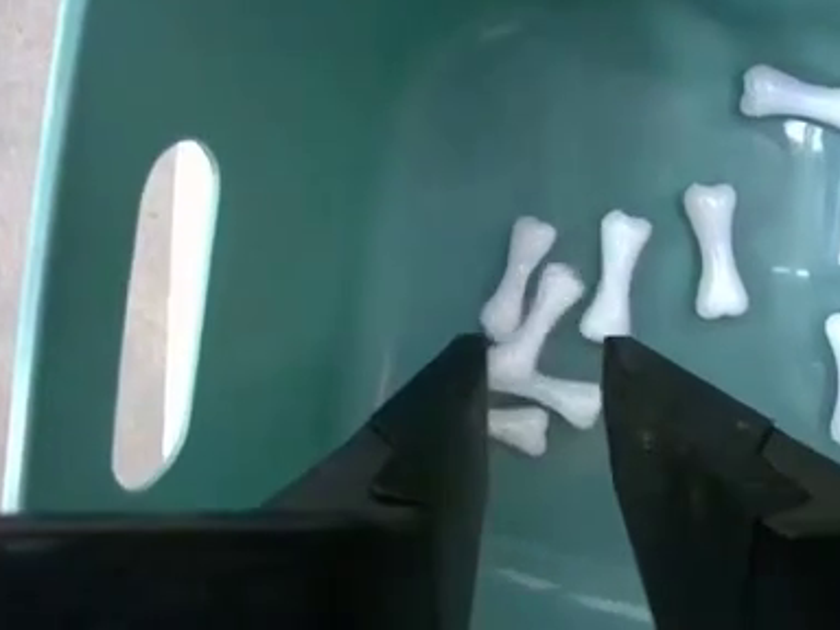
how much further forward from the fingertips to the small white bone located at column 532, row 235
3.4 cm

